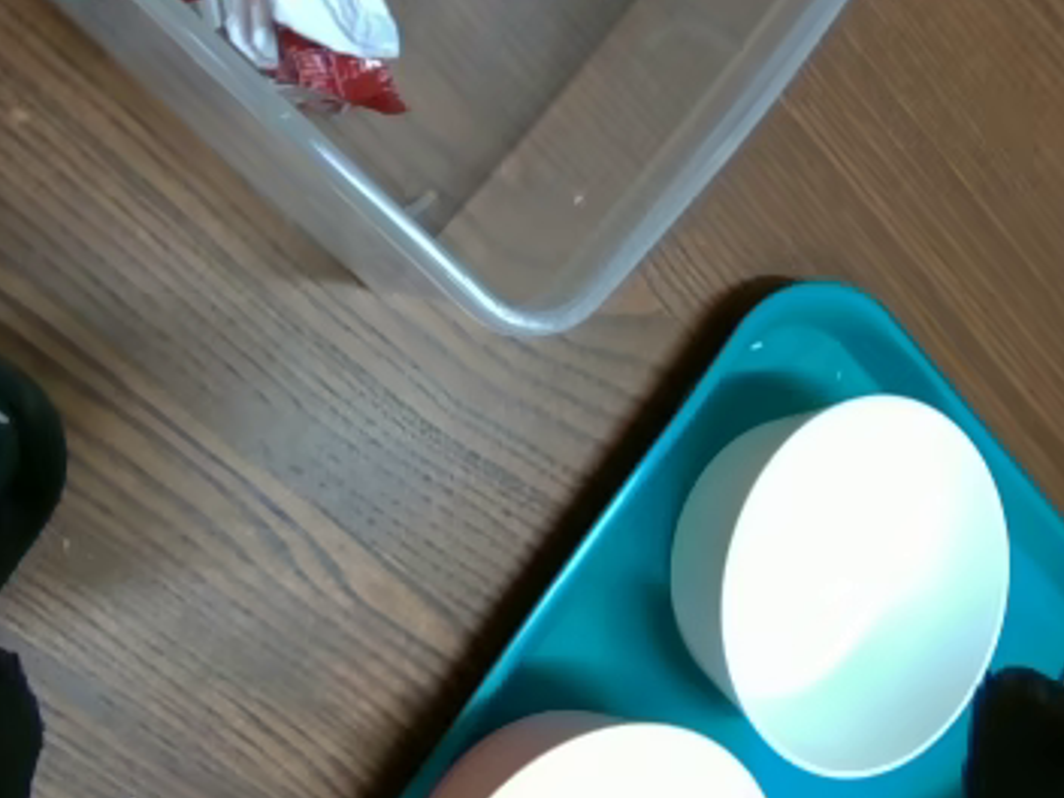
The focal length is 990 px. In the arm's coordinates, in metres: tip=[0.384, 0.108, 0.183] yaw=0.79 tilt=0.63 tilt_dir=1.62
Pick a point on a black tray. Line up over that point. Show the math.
Black tray: pixel (7, 457)
Where the gripper would land: (194, 472)
Error right in the picture ≈ -0.045 m
Error up in the picture ≈ 0.006 m
Picture right, in the arm's axes = (cos(yaw), sin(yaw)) = (cos(0.79), sin(0.79)) = (0.704, 0.710)
Picture up, in the arm's axes = (-sin(yaw), cos(yaw)) = (-0.710, 0.704)
Move = error right * picture right + error up * picture up = -0.045 * (0.704, 0.710) + 0.006 * (-0.710, 0.704) = (-0.036, -0.028) m
Goal = tip + move = (0.384, 0.108) + (-0.036, -0.028) = (0.348, 0.080) m
Distance to move = sqrt((-0.036)^2 + (-0.028)^2) = 0.046 m
Lined up before moving (within 0.02 m)? 0.046 >= 0.02, so no
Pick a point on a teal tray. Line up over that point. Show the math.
Teal tray: pixel (820, 352)
Where the gripper would land: (194, 472)
Error right in the picture ≈ 0.215 m
Error up in the picture ≈ 0.033 m
Picture right, in the arm's axes = (cos(yaw), sin(yaw)) = (cos(0.79), sin(0.79)) = (0.704, 0.710)
Picture up, in the arm's axes = (-sin(yaw), cos(yaw)) = (-0.710, 0.704)
Move = error right * picture right + error up * picture up = 0.215 * (0.704, 0.710) + 0.033 * (-0.710, 0.704) = (0.128, 0.176) m
Goal = tip + move = (0.384, 0.108) + (0.128, 0.176) = (0.512, 0.284) m
Distance to move = sqrt(0.128^2 + 0.176^2) = 0.218 m
Lined up before moving (within 0.02 m)? 0.218 >= 0.02, so no
